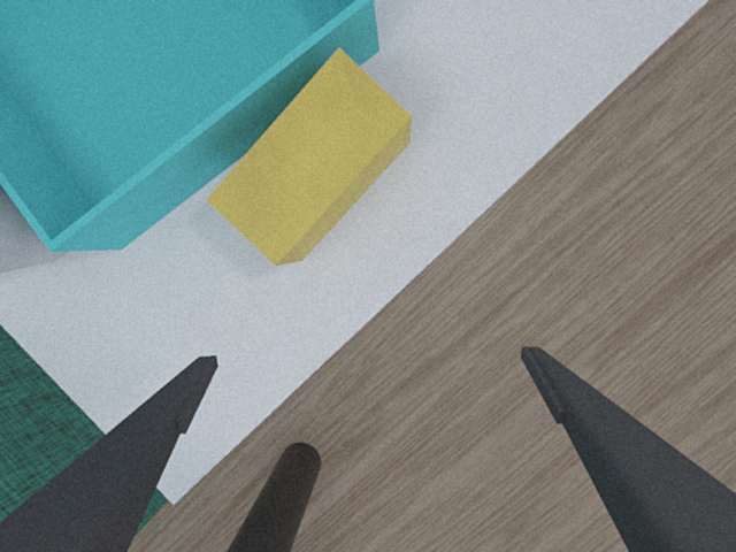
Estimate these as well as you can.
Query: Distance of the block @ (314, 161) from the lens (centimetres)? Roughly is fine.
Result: 31
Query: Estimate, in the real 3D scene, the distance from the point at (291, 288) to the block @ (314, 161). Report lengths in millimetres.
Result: 127
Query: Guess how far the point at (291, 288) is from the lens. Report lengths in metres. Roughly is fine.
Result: 0.40
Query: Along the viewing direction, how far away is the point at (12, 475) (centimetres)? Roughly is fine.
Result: 58
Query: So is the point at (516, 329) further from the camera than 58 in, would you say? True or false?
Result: False.
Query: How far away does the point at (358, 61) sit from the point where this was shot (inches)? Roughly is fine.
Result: 15
